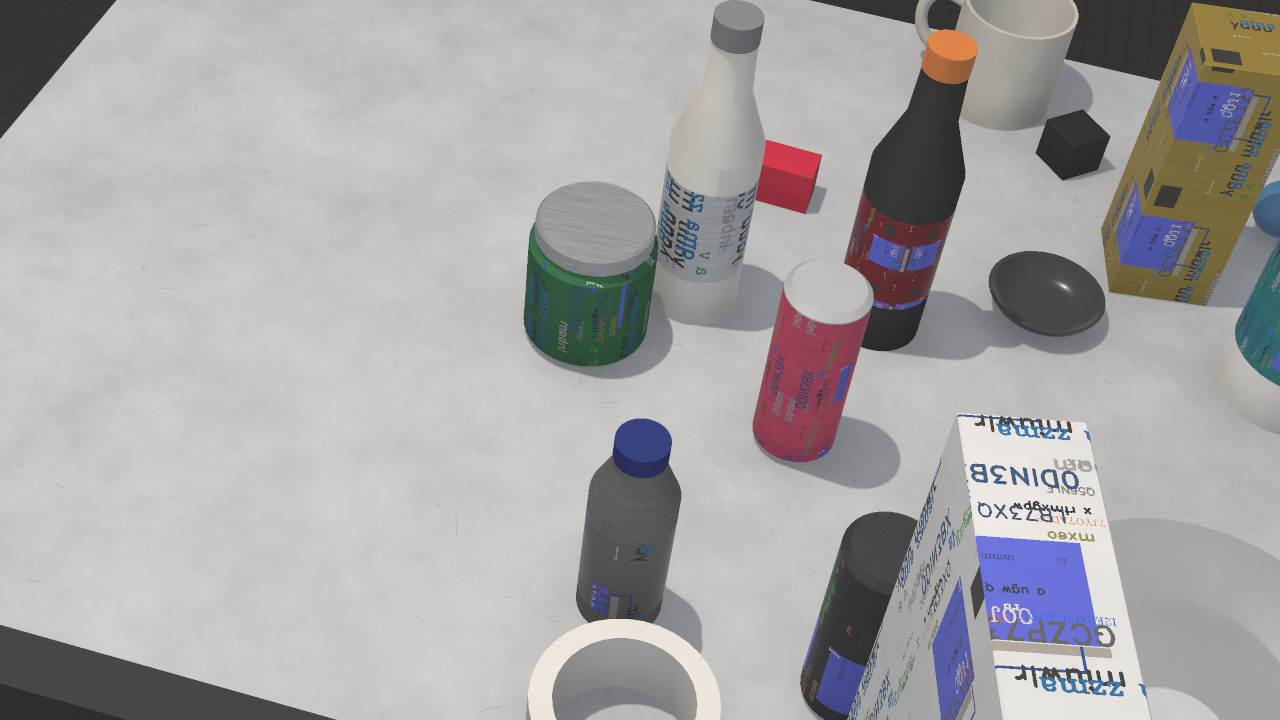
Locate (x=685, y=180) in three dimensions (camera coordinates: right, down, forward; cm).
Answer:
(2.8, -11.2, 105.4)

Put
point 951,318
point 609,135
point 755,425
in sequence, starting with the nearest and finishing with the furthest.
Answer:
1. point 755,425
2. point 951,318
3. point 609,135

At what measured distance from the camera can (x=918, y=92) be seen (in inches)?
39.81

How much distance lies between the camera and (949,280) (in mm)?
1194

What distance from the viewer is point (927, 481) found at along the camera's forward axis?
1.065 meters

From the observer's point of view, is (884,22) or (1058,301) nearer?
(1058,301)

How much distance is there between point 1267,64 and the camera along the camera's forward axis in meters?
1.062

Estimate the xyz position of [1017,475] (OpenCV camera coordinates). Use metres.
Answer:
(0.150, 0.046, 0.672)

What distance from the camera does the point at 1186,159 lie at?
1110 millimetres

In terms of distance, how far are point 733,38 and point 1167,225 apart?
36.1cm

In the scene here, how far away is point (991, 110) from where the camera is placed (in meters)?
1.306

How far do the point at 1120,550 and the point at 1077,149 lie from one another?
0.364 meters

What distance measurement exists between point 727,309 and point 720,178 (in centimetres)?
12.6

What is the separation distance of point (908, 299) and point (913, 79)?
311mm

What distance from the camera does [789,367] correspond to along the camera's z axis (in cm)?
100.3

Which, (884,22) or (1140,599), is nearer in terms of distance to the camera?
(1140,599)

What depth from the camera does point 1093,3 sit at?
279.4 cm
